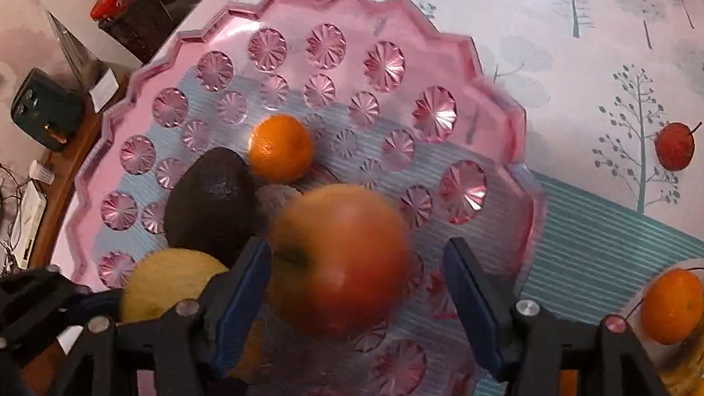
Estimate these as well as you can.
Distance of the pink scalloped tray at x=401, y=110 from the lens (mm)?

The camera is 177 mm from the pink scalloped tray at x=401, y=110.

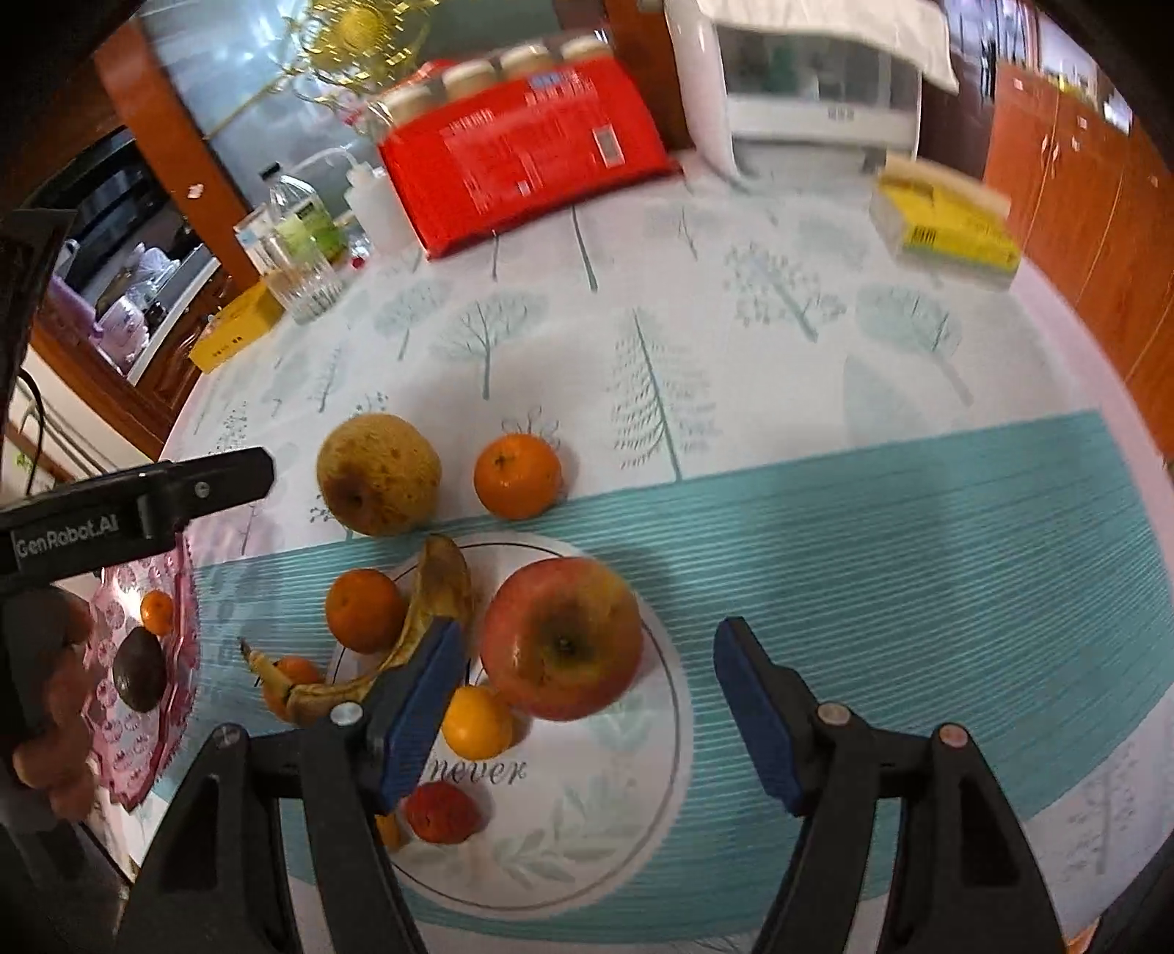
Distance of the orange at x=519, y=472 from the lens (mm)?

The camera is 213 mm from the orange at x=519, y=472.

